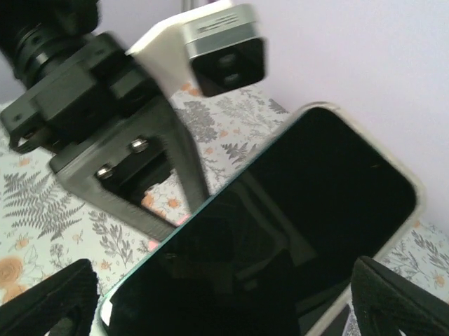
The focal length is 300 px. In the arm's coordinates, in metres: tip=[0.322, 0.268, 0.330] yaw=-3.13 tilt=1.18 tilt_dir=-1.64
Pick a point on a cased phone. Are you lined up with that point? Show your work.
Cased phone: at (247, 273)
Spot straight below the gripper: (211, 315)
Offset right in the image ~ 0.014 m
Offset up in the image ~ 0.016 m
Image right, in the arm's axes = (cos(yaw), sin(yaw)) = (cos(-3.13), sin(-3.13)) = (-1.000, -0.012)
Image up, in the arm's axes = (-sin(yaw), cos(yaw)) = (0.012, -1.000)
Move = offset right * image right + offset up * image up = 0.014 * (-1.000, -0.012) + 0.016 * (0.012, -1.000) = (-0.014, -0.016) m
Target = tip + move = (0.322, 0.268) + (-0.014, -0.016) = (0.308, 0.252) m
Length of the move = sqrt((-0.014)**2 + (-0.016)**2) = 0.021 m
Lined up (within 0.02 m)? 0.021 >= 0.02, so no
